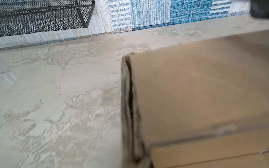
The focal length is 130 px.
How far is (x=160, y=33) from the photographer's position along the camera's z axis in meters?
0.375

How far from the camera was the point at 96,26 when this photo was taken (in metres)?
0.424

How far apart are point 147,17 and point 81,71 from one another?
10.77 inches

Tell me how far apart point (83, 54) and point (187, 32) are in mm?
302

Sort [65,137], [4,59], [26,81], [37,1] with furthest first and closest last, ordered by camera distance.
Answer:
[4,59] → [37,1] → [26,81] → [65,137]

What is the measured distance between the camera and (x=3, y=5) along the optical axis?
14.03 inches

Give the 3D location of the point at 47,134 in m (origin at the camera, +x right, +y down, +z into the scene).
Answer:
(-0.139, 0.075, 0.210)

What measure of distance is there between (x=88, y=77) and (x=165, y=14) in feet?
1.053

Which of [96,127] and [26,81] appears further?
[26,81]

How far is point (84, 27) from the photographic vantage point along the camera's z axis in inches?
10.57

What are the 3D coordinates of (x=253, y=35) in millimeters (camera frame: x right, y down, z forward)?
(72, -28, 74)

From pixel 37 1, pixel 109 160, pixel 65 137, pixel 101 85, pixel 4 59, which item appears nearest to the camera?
pixel 109 160

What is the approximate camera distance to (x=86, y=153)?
0.184 meters

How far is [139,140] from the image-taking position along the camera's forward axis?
6.1 cm

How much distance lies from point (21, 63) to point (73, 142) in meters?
0.298

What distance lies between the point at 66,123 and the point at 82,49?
0.215 meters

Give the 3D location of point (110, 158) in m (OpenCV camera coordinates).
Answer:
(-0.033, 0.095, 0.176)

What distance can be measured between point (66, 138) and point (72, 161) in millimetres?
36

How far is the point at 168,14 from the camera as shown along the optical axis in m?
0.419

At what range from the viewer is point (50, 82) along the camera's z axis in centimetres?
28.9

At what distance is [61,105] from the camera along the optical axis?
0.244m

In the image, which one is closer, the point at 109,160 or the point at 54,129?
the point at 109,160
